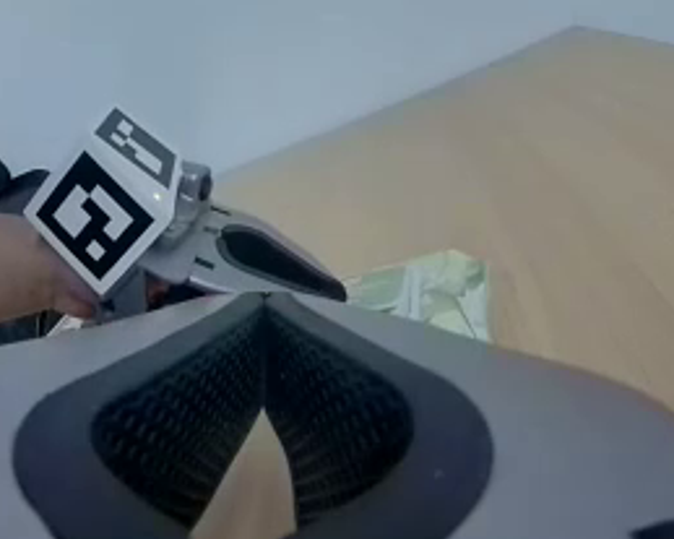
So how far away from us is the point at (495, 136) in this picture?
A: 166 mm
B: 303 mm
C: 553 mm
C
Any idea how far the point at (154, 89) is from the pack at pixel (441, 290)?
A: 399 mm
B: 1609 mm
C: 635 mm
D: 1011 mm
D
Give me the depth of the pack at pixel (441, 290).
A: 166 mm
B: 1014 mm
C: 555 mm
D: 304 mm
D
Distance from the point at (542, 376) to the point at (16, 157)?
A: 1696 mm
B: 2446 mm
A
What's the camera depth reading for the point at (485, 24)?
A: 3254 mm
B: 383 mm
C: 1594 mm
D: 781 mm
D
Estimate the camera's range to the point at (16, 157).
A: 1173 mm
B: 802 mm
A
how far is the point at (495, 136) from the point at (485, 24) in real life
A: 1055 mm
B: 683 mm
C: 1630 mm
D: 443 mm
D
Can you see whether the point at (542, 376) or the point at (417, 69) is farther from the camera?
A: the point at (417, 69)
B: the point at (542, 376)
A
